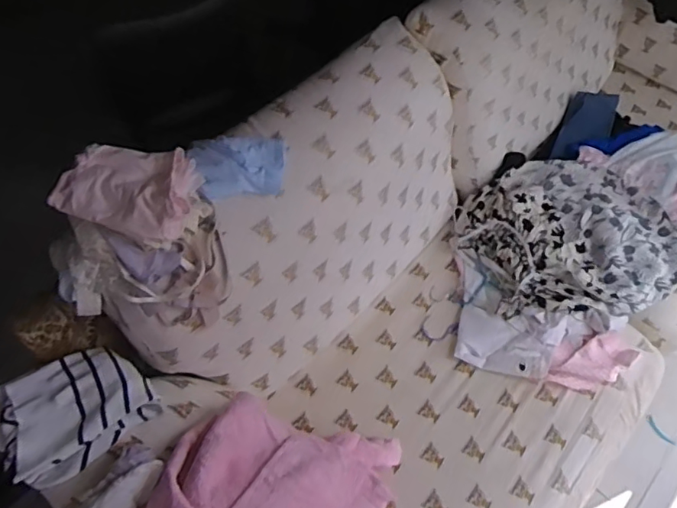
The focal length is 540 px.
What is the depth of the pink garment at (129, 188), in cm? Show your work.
Opposite edges: (47, 200), (211, 208)
Physical span ≈ 26.9 cm
Span in pixels = √((211 − 47)² + (208 − 200)²) = 164 px
Depth = focal length × physical span / span in pixels = 540 × 26.9 / 164 = 88.6 cm
